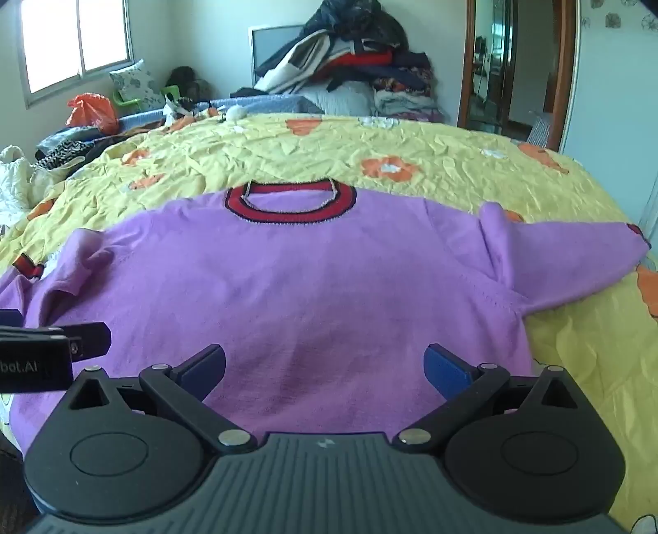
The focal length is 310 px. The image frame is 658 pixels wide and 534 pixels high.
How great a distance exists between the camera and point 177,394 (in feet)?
0.23

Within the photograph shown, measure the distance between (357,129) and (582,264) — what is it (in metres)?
0.54

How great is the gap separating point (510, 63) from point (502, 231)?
4015 millimetres

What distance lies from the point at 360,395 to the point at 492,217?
23.2cm

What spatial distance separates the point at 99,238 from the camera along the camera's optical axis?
33.9 centimetres

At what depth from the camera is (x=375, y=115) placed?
1.83 meters

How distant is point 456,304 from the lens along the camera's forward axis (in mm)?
244

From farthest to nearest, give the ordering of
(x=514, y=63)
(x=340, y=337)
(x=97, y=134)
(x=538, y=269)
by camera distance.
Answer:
(x=514, y=63) → (x=97, y=134) → (x=538, y=269) → (x=340, y=337)

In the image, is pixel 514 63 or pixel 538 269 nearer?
pixel 538 269

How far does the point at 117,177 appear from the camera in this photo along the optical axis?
0.51 m

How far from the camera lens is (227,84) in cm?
235.2

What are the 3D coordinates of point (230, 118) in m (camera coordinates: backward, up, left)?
(-0.767, 0.448, 0.275)

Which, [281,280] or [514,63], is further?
[514,63]

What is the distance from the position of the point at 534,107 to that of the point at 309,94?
3018 mm

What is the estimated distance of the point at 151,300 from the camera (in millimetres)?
261

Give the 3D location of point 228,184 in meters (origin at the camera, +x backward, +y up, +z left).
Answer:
(-0.434, 0.138, 0.149)

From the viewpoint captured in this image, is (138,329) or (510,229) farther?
(510,229)

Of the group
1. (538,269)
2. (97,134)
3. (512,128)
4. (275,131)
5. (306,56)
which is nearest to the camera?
(538,269)

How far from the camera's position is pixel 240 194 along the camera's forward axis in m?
0.40

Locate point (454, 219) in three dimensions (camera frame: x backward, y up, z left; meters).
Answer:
(-0.343, 0.067, -0.153)

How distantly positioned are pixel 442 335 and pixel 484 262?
10.2 cm

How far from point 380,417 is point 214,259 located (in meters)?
0.22

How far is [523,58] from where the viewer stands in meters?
2.42
